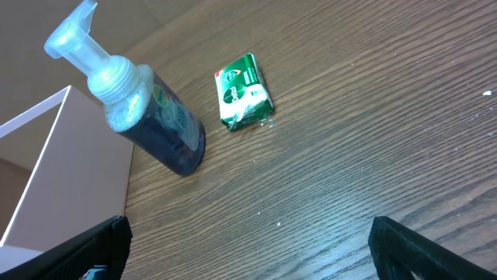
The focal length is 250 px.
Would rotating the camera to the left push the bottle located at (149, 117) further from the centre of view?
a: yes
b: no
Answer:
b
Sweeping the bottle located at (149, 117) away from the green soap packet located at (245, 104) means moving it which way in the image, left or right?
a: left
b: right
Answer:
a
